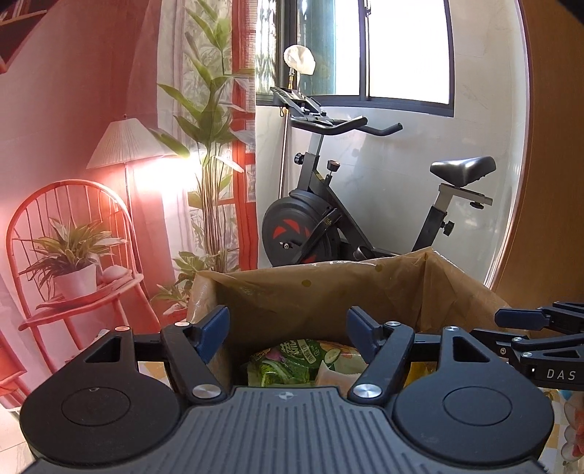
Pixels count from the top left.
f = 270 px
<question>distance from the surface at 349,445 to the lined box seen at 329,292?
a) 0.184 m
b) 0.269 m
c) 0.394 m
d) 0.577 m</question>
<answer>b</answer>
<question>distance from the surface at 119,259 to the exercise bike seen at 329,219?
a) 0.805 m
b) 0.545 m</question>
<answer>a</answer>
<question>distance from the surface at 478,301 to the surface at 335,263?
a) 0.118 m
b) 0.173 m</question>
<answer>b</answer>
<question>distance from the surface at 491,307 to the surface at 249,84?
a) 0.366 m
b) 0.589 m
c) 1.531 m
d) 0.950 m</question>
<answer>d</answer>
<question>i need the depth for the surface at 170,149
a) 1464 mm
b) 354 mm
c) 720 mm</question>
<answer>c</answer>
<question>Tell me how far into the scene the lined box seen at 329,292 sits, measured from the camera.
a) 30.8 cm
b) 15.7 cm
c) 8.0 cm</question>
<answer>a</answer>
